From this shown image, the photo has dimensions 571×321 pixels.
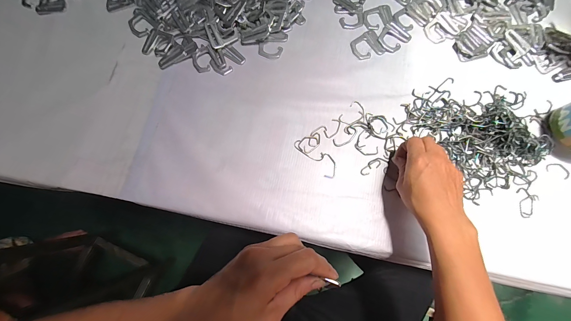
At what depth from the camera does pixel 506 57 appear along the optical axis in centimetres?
40.9

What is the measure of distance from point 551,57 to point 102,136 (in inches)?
29.06

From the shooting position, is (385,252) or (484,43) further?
(484,43)

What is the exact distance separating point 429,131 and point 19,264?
1.336 meters

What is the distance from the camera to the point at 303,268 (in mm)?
193

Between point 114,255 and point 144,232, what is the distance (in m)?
0.139

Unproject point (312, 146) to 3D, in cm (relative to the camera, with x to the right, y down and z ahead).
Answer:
(4.1, -2.1, 37.5)

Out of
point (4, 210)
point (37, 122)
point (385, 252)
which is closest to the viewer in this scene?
point (385, 252)

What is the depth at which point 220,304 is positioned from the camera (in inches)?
7.06

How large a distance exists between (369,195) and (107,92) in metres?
0.452

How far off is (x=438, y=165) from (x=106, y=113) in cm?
49.0

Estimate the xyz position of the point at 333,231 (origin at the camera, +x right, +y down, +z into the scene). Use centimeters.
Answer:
(6.8, 10.1, 35.1)

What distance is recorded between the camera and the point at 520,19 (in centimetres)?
42.7

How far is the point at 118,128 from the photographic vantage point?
389mm

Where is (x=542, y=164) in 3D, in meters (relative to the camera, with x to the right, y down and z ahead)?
(0.383, 0.006, 0.367)

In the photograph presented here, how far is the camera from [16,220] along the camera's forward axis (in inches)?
41.91

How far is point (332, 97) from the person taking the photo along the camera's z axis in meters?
0.391

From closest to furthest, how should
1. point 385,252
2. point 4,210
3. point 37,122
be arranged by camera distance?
point 385,252
point 37,122
point 4,210

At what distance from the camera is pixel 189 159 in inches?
14.58

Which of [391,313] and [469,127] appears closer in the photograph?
[469,127]

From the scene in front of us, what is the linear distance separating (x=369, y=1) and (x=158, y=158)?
44.3 centimetres

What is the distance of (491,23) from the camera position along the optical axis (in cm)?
42.0

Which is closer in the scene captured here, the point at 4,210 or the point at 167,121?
the point at 167,121
